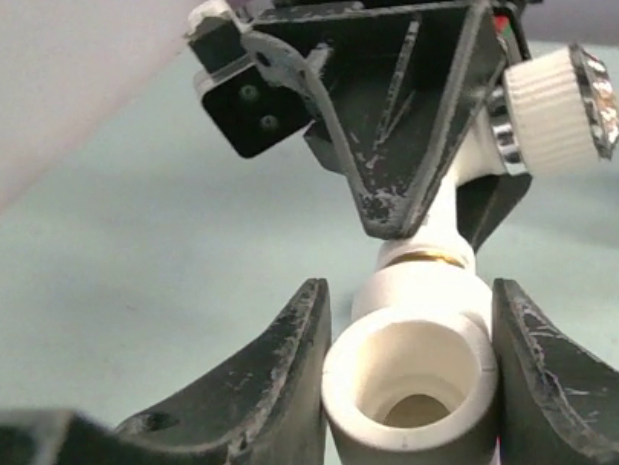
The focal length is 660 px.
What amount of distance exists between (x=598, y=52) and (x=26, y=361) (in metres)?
0.645

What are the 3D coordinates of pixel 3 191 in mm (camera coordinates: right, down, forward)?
(-323, -45, 779)

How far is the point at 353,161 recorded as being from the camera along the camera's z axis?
19.4 centimetres

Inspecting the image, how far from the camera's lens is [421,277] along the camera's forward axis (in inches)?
5.72

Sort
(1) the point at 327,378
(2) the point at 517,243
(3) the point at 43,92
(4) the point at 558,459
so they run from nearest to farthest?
1. (4) the point at 558,459
2. (1) the point at 327,378
3. (2) the point at 517,243
4. (3) the point at 43,92

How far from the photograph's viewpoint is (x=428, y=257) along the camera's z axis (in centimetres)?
16.3

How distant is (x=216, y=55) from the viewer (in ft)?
0.968

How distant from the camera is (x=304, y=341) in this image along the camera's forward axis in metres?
0.107

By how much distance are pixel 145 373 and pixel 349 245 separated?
19.1cm

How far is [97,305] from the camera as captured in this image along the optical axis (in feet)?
2.009

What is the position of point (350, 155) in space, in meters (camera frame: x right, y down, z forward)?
(0.013, -0.023, 0.196)

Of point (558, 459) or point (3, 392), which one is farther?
point (3, 392)

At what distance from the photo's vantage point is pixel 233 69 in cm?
29.4

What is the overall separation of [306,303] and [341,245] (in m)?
0.459

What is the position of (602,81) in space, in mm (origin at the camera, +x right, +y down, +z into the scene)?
(85, -44, 179)

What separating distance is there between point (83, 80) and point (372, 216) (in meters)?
0.744

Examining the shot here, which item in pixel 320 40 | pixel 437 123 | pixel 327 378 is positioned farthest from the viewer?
pixel 320 40

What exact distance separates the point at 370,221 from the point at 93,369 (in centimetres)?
43.9

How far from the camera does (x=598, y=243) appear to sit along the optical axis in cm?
50.8

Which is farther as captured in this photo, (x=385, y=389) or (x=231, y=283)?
(x=231, y=283)

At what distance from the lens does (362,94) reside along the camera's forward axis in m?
0.214

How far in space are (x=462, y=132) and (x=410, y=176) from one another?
0.021m

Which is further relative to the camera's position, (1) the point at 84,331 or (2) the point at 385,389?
(1) the point at 84,331
